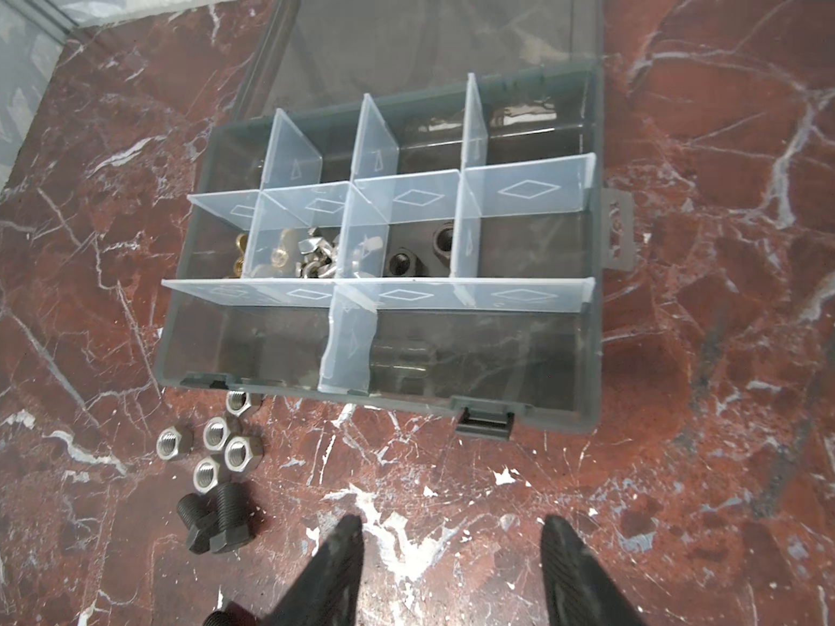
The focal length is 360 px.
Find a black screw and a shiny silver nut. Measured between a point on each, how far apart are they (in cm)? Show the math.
Black screw: at (201, 522), depth ≈ 25.8 cm
Shiny silver nut: at (247, 404), depth ≈ 27.7 cm
Difference in the image plane ≈ 7.8 cm
Depth difference = 27.7 - 25.8 = 1.9 cm
Distance = √(difference in the image plane² + depth difference²) = √(7.8² + 1.9²) = 8.0 cm
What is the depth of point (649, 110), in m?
0.245
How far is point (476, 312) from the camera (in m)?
0.248
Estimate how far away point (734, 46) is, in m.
0.238
